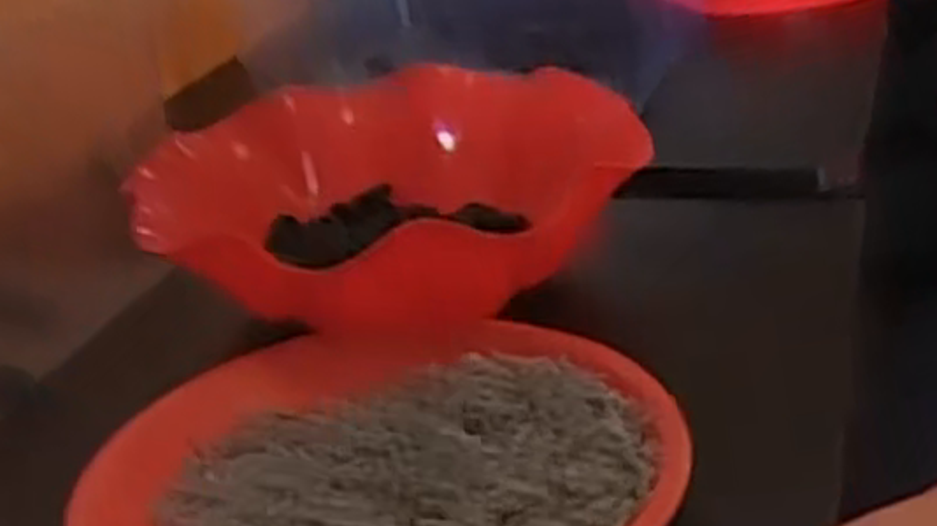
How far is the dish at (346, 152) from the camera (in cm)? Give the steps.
Edge pixels: (131, 220), (650, 159)
Physical span ≈ 24.2 cm
Apparent span = √((650 - 131)² + (220 - 159)²) = 523 px
Focal length ≈ 1270 px
Depth = focal length × physical span / apparent span = 1270 × 24.2 / 523 = 58.8 cm
